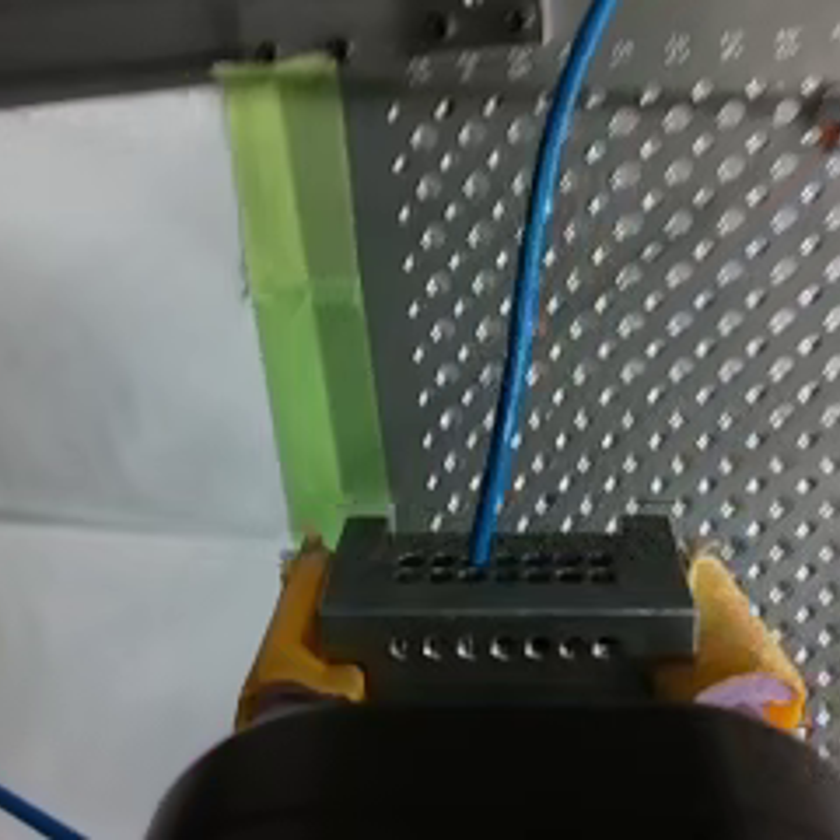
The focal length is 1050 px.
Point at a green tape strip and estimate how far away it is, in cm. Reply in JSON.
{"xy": [285, 103], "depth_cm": 43.0}
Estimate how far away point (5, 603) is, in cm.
55.3
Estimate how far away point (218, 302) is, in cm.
46.5
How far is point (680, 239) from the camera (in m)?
0.42
